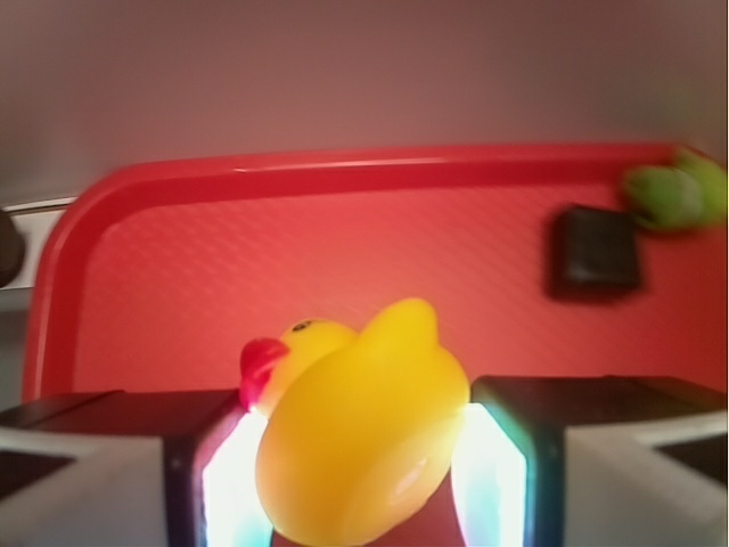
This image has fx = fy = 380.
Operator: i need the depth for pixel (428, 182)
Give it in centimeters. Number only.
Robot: 21.7
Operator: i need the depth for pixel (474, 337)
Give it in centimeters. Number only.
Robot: 19.7
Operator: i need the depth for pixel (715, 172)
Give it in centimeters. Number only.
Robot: 19.6
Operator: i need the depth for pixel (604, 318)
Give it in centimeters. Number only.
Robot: 20.1
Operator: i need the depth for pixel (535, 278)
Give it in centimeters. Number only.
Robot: 20.7
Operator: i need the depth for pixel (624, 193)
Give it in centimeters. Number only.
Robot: 21.9
